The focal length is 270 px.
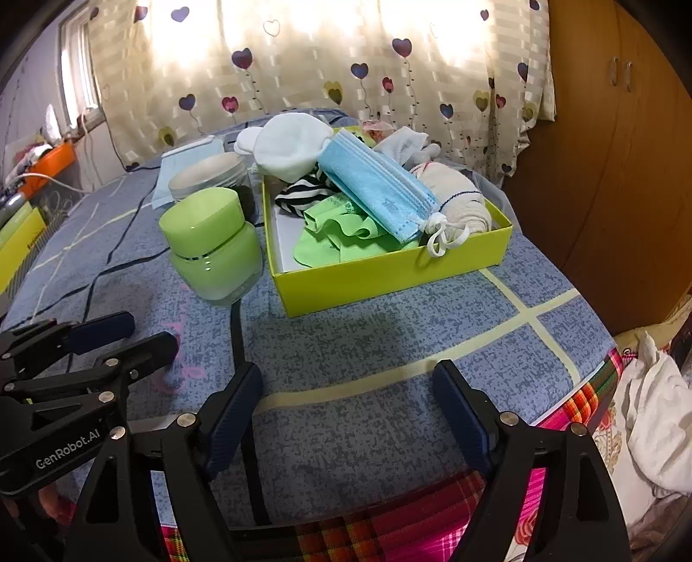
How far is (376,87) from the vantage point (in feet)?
1.810

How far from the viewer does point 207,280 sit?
0.136 m

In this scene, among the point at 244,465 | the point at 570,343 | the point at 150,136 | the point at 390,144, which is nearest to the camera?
the point at 244,465

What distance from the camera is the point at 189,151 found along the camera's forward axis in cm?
22.4

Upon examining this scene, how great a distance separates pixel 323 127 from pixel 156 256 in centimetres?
18.3

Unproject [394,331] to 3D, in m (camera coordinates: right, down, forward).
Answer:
(0.026, 0.020, 0.138)

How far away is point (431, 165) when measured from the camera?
173 mm

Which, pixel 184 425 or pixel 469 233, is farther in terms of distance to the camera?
pixel 469 233

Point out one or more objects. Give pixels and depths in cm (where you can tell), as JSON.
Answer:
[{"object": "striped sock", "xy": [299, 194], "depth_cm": 19.1}, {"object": "yellow-green box", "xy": [389, 276], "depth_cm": 14.3}, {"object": "blue face mask", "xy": [371, 185], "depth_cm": 14.8}, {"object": "green jar", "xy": [212, 246], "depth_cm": 12.8}, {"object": "white cloth", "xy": [652, 410]}, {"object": "clear dark-filled jar", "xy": [212, 172]}]

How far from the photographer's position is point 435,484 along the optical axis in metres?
0.084

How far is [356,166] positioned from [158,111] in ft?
2.232

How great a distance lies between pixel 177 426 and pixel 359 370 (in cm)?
8.5

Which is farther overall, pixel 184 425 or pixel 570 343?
pixel 570 343

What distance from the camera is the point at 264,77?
1.586ft

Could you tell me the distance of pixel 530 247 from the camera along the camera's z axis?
0.179m

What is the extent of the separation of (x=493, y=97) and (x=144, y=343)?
38.59 inches

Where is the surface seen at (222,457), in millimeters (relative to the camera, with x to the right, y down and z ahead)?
(-39, 51, 65)

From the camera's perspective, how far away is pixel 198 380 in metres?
0.120
